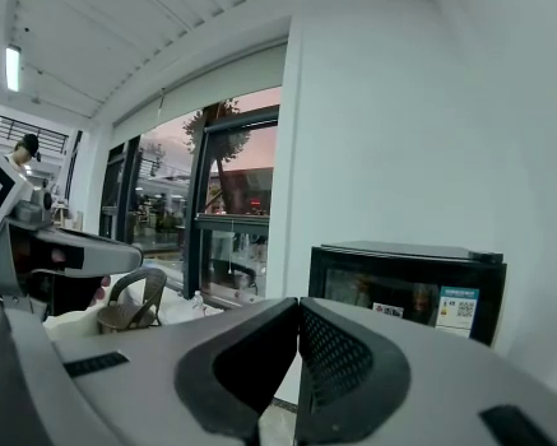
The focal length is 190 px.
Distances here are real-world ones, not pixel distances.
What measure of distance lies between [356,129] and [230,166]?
0.996 metres

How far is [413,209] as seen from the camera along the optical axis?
0.634m

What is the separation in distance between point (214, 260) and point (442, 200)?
1.530 meters

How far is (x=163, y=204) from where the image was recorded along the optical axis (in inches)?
72.46

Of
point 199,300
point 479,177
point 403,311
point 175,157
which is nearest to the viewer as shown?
point 403,311

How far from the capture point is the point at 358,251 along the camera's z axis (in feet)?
1.170

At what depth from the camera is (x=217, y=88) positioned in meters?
1.429

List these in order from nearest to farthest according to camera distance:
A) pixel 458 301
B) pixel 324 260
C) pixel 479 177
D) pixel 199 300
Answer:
pixel 458 301, pixel 324 260, pixel 479 177, pixel 199 300

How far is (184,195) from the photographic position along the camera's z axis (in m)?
1.658

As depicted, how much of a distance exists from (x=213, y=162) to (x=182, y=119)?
0.723 m

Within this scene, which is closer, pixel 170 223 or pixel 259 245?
pixel 259 245

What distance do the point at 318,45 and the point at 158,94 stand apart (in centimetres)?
207.1

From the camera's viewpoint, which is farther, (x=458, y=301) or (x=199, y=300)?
(x=199, y=300)

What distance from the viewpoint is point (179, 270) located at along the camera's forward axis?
5.657ft

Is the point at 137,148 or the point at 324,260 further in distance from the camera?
the point at 137,148

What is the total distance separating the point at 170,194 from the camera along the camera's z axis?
1783 mm

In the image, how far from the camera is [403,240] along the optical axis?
25.64 inches

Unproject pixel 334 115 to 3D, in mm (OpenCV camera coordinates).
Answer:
(256, -506, 795)

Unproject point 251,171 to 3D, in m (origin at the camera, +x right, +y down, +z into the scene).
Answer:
(-0.196, -0.367, 1.349)

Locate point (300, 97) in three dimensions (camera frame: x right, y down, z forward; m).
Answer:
(0.101, -0.659, 0.885)

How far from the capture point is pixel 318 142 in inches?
32.88

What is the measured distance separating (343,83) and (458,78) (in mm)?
557

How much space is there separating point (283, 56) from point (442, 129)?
4.031 ft
